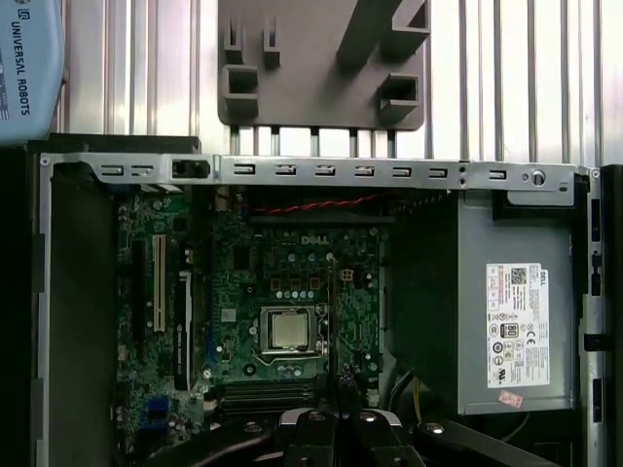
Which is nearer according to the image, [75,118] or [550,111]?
[75,118]

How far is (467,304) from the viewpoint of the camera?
0.783ft

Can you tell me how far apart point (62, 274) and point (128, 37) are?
0.258m

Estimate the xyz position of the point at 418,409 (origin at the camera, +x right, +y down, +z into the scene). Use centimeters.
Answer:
(10.2, 16.5, 36.7)

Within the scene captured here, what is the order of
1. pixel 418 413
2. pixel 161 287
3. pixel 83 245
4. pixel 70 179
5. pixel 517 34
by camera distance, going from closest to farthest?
1. pixel 70 179
2. pixel 83 245
3. pixel 161 287
4. pixel 418 413
5. pixel 517 34

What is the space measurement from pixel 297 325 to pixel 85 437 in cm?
18.3

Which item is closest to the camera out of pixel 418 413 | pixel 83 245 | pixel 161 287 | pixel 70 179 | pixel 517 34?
pixel 70 179

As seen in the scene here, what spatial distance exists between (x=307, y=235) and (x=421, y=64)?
0.708 ft

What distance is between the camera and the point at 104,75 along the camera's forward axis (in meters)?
0.363

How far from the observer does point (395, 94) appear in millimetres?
380

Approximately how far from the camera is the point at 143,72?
1.205 feet

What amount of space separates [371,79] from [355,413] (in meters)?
0.348

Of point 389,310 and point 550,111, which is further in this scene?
point 550,111

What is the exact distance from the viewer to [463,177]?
225 millimetres

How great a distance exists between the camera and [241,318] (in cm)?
36.1

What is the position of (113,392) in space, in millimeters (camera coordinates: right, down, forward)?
(-175, 137, 337)

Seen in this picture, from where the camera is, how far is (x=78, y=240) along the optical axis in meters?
0.265

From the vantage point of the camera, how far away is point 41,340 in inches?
7.86

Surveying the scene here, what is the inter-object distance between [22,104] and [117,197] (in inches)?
4.12

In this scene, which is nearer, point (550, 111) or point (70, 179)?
point (70, 179)

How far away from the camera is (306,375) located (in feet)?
1.205

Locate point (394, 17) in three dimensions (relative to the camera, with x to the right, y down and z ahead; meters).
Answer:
(0.077, -0.203, 0.353)

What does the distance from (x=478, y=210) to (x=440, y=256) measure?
41mm
